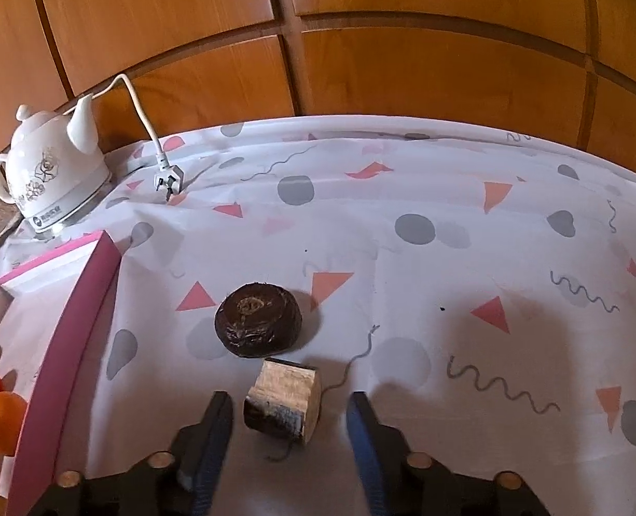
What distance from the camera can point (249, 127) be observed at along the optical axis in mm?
360

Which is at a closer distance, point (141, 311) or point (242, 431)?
point (242, 431)

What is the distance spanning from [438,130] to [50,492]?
0.415m

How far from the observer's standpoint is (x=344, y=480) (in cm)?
10.7

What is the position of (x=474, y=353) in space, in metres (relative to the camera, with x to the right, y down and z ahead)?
(0.085, 0.047, 0.151)

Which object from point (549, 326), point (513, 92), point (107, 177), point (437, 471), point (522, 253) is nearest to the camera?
point (437, 471)

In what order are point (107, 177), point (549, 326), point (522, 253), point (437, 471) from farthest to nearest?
point (107, 177) → point (522, 253) → point (549, 326) → point (437, 471)

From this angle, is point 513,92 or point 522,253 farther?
point 513,92

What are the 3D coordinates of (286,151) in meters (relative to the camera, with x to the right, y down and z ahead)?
(-0.033, -0.121, 0.345)

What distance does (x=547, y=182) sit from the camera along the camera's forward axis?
271 mm

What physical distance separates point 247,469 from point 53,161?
0.418 m

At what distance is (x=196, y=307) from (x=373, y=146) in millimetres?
251

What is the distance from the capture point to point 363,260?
20.9cm

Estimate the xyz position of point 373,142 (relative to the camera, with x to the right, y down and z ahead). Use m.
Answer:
(0.062, -0.130, 0.337)

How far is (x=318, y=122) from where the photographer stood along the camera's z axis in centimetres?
35.6

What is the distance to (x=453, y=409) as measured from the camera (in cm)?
12.8

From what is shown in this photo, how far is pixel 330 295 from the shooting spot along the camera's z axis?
189 millimetres

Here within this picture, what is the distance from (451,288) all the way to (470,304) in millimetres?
17

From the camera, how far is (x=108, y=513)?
0.146 feet

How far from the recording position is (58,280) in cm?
23.1

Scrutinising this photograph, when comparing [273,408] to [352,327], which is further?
[352,327]

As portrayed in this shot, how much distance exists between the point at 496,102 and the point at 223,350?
401mm

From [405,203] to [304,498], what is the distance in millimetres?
217
